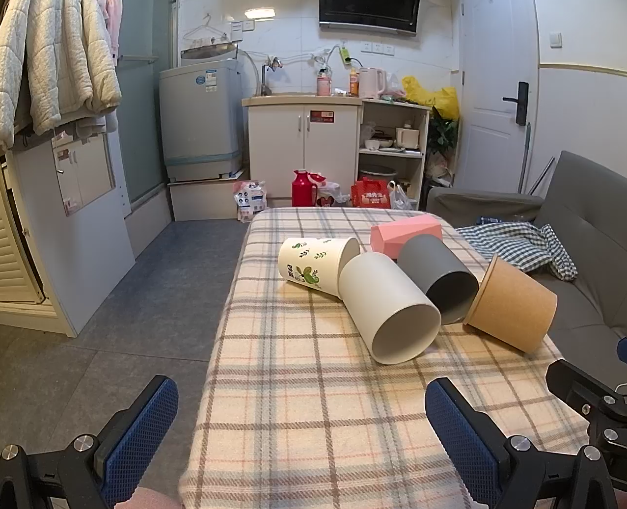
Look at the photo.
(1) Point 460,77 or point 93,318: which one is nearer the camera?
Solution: point 93,318
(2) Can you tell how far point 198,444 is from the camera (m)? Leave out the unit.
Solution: 0.18
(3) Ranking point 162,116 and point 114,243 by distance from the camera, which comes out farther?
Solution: point 162,116
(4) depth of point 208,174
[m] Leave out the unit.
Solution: 1.87
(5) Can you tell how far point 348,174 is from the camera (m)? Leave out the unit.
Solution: 1.98
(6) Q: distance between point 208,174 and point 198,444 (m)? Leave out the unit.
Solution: 1.91
